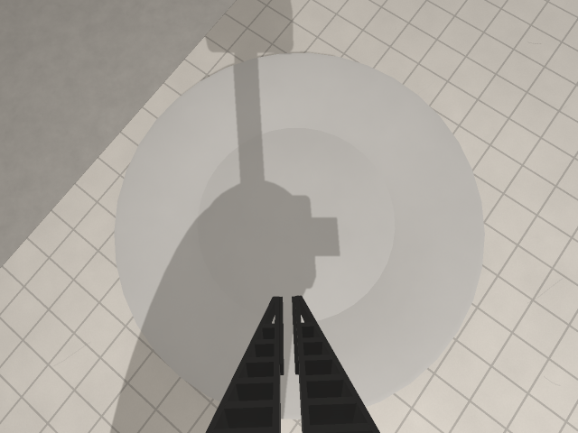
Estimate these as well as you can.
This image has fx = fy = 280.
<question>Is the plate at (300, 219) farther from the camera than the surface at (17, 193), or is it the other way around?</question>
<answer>the surface at (17, 193)</answer>
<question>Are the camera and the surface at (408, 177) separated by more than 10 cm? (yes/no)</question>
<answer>yes</answer>
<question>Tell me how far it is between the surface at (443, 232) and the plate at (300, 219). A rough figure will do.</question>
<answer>about 10 cm</answer>
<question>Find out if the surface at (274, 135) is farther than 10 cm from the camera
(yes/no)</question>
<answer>yes</answer>
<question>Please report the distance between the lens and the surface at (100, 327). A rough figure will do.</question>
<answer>about 20 cm</answer>
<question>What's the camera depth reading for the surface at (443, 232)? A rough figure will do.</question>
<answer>about 19 cm</answer>
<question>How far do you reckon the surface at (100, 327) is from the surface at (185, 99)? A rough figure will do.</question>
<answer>about 18 cm</answer>
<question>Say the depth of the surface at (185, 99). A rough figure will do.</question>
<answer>about 21 cm</answer>
